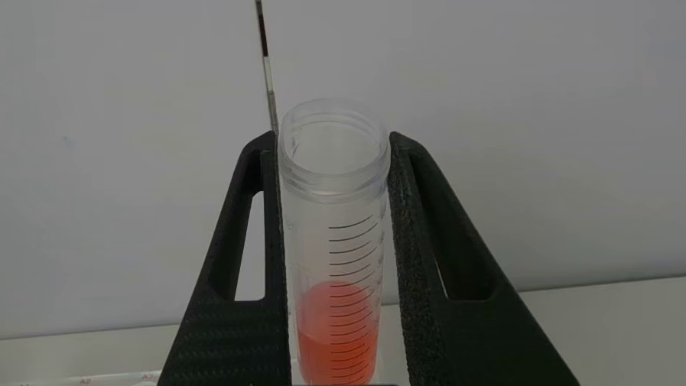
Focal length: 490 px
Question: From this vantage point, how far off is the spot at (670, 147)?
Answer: about 377 mm

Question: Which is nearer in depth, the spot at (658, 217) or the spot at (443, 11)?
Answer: the spot at (443, 11)

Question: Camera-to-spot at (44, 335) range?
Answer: about 417 mm

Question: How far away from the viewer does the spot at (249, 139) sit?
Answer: about 322 mm

